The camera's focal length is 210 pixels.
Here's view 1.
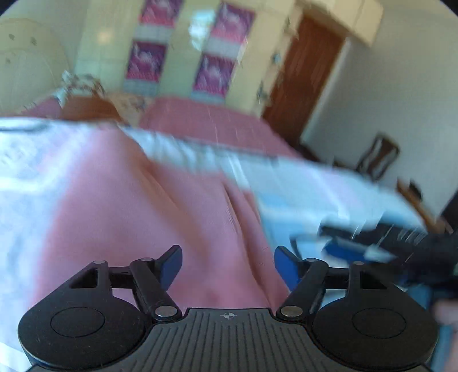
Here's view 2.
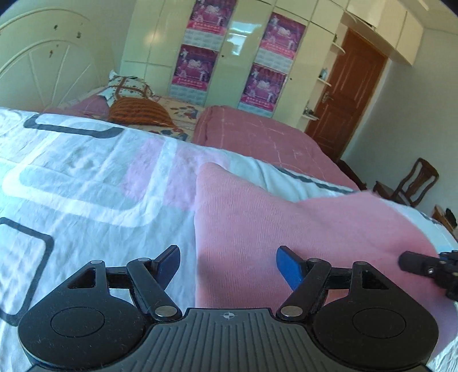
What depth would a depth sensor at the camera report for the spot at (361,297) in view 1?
I'd say 0.06 meters.
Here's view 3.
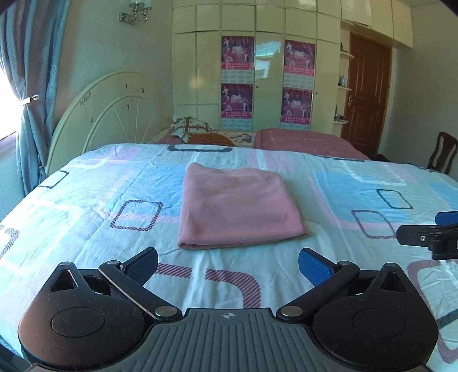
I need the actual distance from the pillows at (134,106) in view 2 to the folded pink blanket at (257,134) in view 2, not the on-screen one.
Looks like 0.76 meters.
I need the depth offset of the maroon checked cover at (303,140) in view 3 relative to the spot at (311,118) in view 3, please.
Roughly -0.80 meters.
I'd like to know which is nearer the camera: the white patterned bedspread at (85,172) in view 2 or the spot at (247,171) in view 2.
The white patterned bedspread at (85,172) in view 2, it seems.
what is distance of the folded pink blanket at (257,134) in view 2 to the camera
It's 1.29 meters away.
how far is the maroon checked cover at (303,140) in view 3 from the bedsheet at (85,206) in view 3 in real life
About 1.72 meters, straight-line.
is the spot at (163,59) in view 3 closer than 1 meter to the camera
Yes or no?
No.
